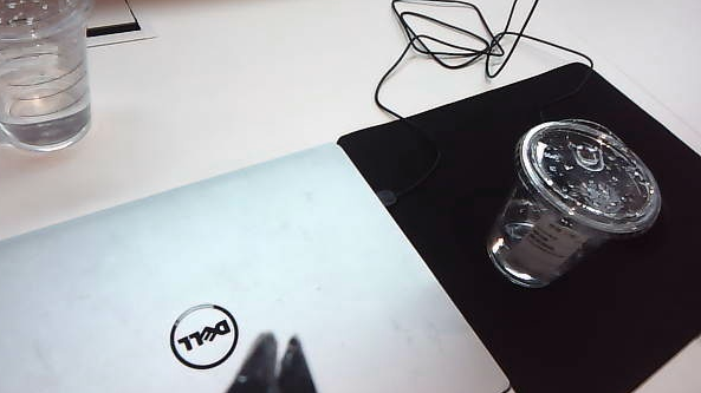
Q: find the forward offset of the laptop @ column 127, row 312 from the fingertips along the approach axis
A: 6.9 in ahead.
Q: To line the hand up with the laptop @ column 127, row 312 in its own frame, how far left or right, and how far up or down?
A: Move the gripper 4.7 in left and 6.9 in down.
